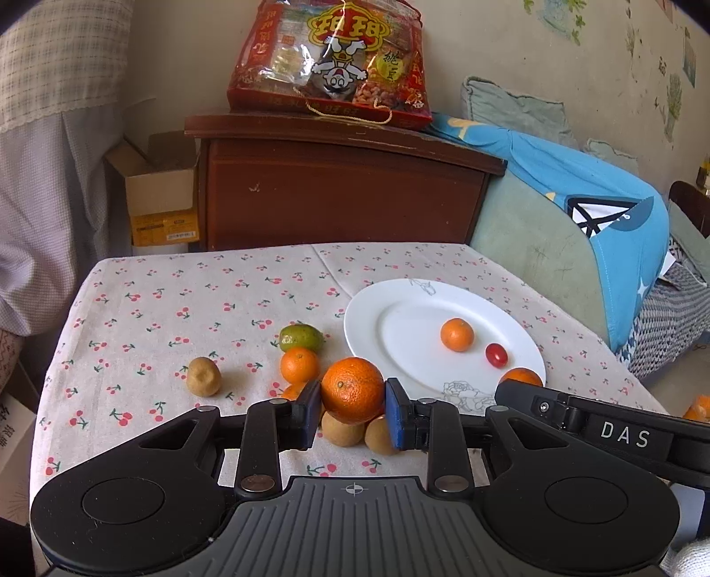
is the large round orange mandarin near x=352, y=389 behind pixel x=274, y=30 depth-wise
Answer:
no
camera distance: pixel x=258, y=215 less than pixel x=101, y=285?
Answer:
no
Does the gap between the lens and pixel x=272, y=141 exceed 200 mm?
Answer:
yes
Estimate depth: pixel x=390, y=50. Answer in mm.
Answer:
That's 490 mm.
